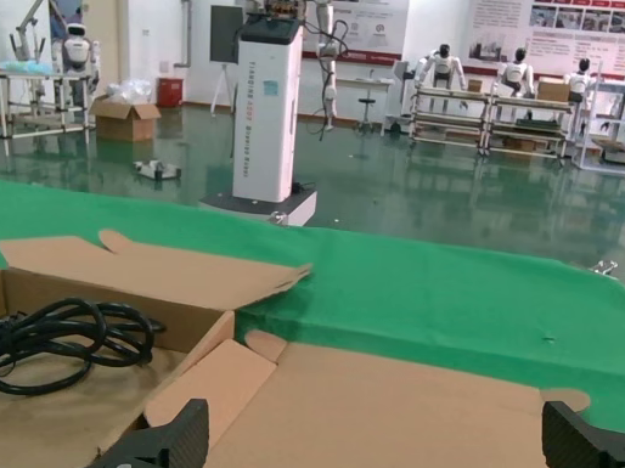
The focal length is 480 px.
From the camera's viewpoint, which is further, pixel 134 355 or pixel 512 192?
pixel 512 192

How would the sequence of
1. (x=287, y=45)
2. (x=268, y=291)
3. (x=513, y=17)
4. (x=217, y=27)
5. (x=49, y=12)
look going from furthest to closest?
(x=217, y=27)
(x=513, y=17)
(x=49, y=12)
(x=287, y=45)
(x=268, y=291)

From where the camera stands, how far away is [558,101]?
5658mm

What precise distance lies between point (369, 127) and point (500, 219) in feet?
11.219

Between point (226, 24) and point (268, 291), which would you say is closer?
point (268, 291)

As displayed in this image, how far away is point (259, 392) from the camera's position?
38.0 centimetres

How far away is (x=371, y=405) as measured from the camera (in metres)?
0.381

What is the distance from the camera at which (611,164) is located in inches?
218.77

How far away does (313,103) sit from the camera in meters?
6.195

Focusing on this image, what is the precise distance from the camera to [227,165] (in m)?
4.518

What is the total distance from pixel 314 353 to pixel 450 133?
6073 mm

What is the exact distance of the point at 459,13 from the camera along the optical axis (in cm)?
598.3

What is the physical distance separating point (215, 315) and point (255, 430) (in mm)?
133

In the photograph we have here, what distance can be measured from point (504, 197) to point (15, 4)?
519.5 cm

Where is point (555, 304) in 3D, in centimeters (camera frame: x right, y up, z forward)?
(31.0, -9.0, 59.4)

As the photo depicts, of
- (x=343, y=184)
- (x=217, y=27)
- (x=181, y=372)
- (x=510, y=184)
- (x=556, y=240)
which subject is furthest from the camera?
(x=217, y=27)

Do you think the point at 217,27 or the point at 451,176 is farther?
the point at 217,27

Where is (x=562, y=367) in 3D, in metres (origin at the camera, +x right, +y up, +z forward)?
(0.252, -0.135, 0.469)

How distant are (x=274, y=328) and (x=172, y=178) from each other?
145.92 inches

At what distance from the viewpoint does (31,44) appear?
16.830ft

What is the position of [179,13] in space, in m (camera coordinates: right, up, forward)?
(-1.932, 3.202, 6.876)

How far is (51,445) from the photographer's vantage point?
13.39 inches

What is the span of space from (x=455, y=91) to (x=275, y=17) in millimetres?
3987
